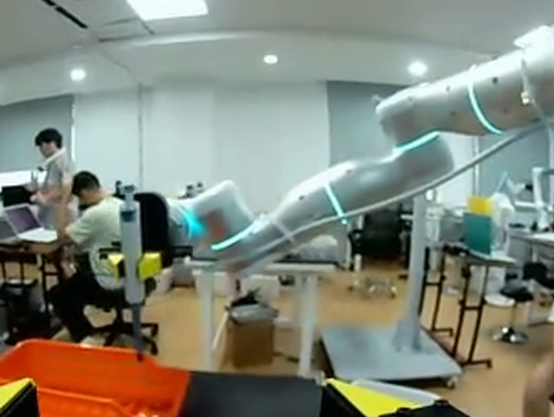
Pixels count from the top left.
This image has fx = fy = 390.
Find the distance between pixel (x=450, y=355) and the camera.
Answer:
222.7 centimetres.
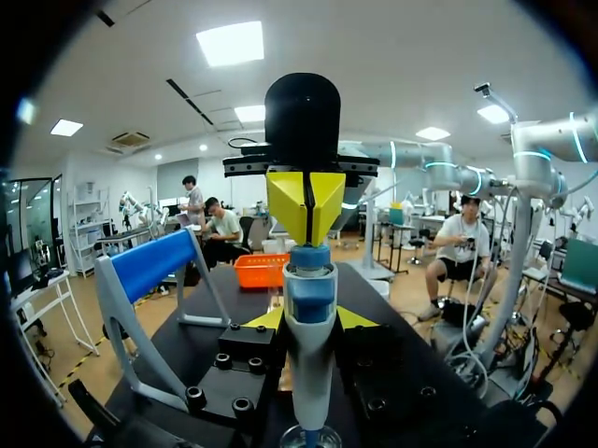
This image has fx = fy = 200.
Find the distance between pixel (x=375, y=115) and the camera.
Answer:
302.9 centimetres.
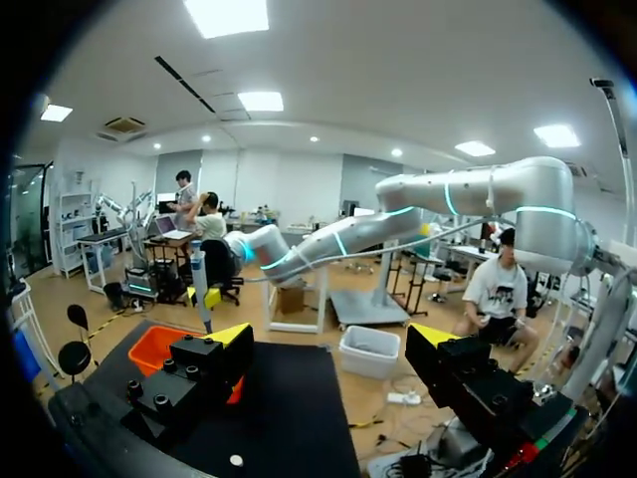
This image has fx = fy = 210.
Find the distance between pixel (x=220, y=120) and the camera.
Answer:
291.1 centimetres.
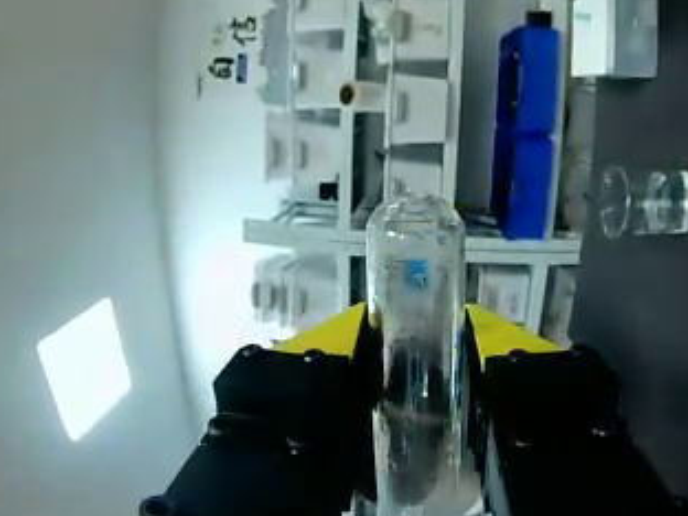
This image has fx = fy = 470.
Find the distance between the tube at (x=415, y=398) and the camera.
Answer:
12.7 centimetres.
